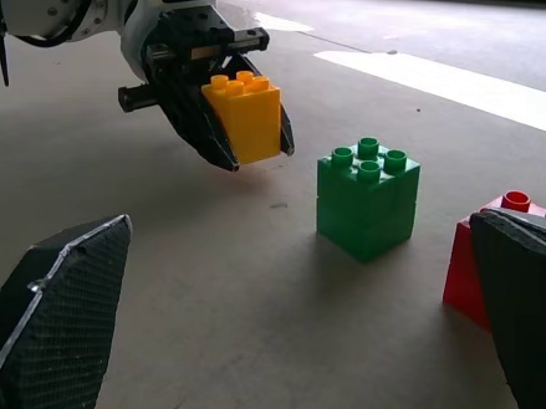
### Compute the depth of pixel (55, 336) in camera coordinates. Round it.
About 7cm from the camera.

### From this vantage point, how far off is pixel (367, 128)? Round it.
Its depth is about 30cm.

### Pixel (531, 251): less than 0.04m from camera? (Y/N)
N

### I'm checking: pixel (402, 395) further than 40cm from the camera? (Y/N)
N

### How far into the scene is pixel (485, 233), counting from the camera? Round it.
It's about 10cm away.

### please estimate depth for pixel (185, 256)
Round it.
It's 22cm away.

